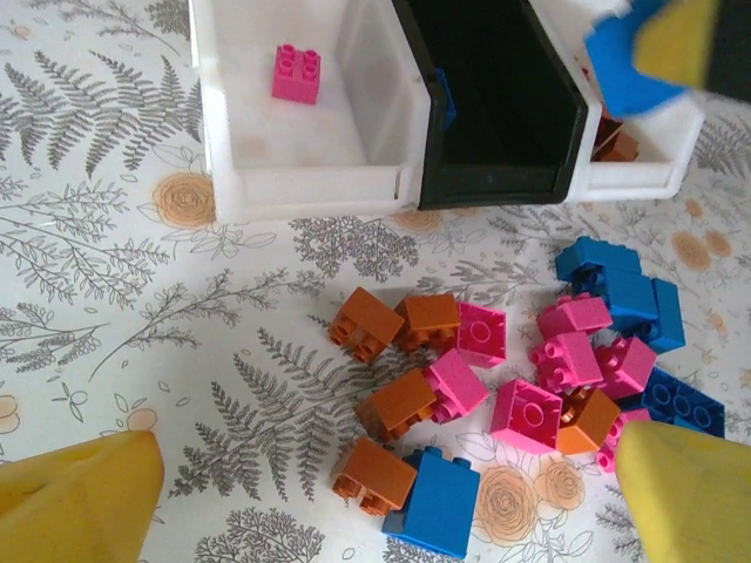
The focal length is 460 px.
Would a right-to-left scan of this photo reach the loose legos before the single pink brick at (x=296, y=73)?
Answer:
yes
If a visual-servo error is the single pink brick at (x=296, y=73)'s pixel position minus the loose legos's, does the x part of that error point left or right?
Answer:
left
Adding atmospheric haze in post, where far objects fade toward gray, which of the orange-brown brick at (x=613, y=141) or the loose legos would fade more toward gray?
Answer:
the orange-brown brick
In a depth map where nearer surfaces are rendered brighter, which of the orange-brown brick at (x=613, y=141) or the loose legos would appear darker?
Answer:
the orange-brown brick
